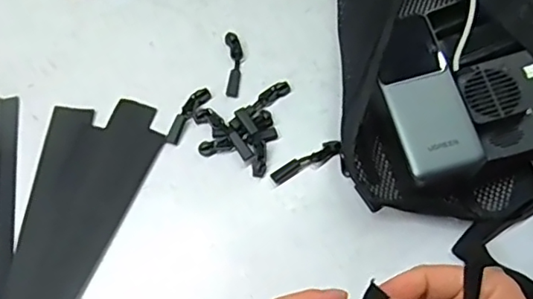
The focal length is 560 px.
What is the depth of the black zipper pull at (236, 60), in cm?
46.3
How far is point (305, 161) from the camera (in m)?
0.428
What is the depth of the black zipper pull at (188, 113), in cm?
44.1
